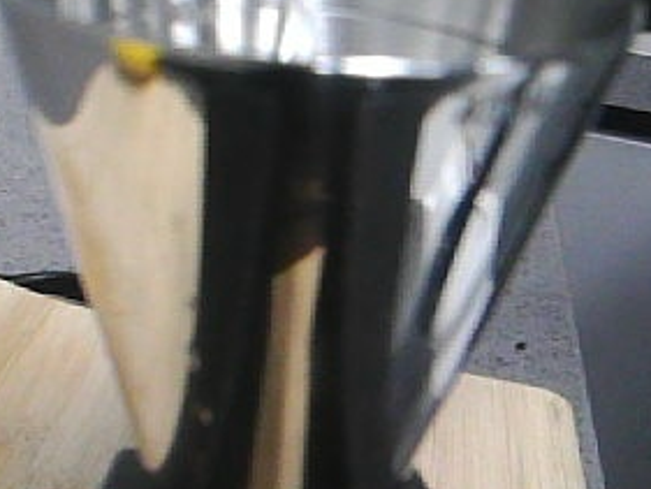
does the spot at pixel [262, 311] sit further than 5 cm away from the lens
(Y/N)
Y.
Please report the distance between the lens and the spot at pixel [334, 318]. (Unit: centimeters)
Roughly 7.7 cm.
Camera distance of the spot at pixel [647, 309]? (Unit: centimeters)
Roughly 85.3 cm.
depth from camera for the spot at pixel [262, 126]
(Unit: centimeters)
Roughly 6.7 cm.
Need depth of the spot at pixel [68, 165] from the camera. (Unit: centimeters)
Roughly 8.0 cm.
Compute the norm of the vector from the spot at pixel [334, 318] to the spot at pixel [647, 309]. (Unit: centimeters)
Roughly 81.2 cm.
